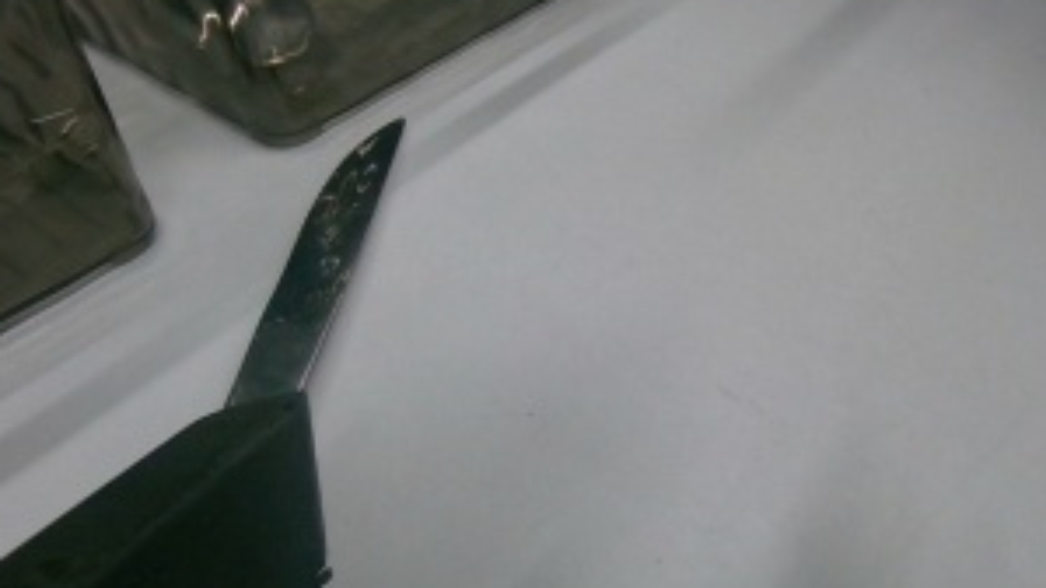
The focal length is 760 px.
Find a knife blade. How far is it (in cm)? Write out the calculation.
Pixel: (323, 264)
Endpoints: (290, 251), (348, 277)
Span in pixels = √((348 - 290)² + (277 - 251)²) = 64 px
True span ≈ 1.5 cm
Depth = focal length × true span / span in pixels = 760 × 1.5 / 64 = 17.8 cm
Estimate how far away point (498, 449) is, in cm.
14.9
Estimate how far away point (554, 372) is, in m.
0.162
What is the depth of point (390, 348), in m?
0.161
